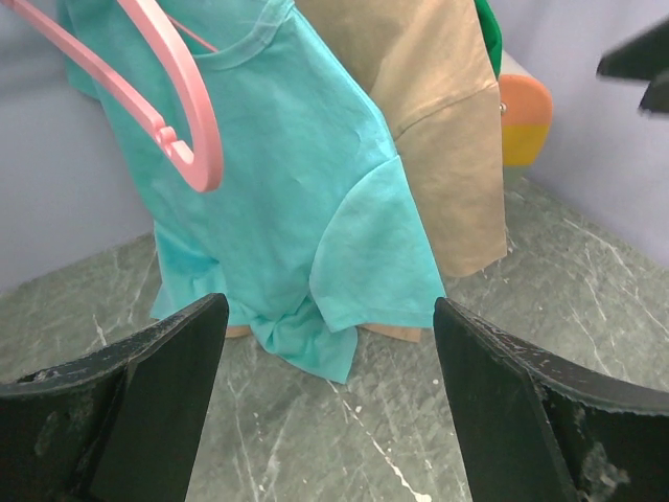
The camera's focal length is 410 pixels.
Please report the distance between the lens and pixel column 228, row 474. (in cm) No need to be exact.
46 cm.
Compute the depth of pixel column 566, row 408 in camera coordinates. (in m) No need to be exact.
0.06 m.
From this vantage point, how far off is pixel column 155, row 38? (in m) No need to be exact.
0.16 m.
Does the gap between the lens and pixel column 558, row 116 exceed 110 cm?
No.
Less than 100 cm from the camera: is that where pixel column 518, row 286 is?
Yes.
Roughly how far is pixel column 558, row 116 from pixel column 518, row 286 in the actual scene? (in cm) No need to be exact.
37 cm.
